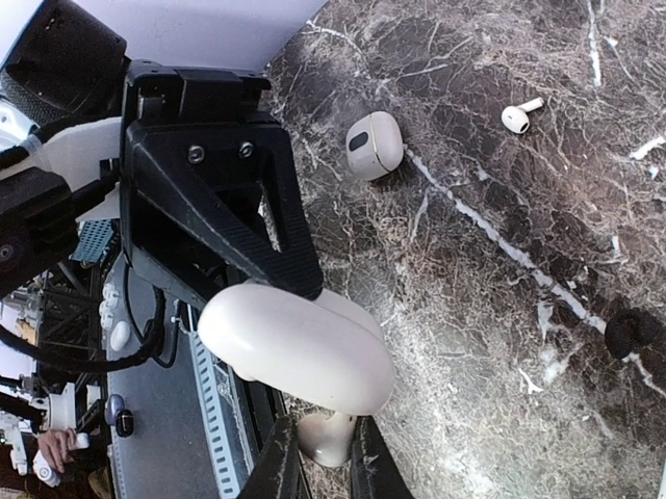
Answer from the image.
Q: Work out whether point [531, 179] or point [141, 95] is the more distant one. Reply in plain English.
A: point [531, 179]
Q: What distance separates point [467, 44] from the camera (m)? Reply in plain English.
A: Around 0.237 m.
Q: For this image, is point [215, 32] less than 0.2 m away from the camera? (yes/no)
A: No
Q: Depth comparison between point [590, 378] and point [390, 121]: which is farther? Reply in plain English.
A: Point [390, 121] is the farther one.
Q: Quick check: how far is point [215, 32] from point [141, 95] (m)? Reply in plain English.
A: That's roughly 0.420 m.
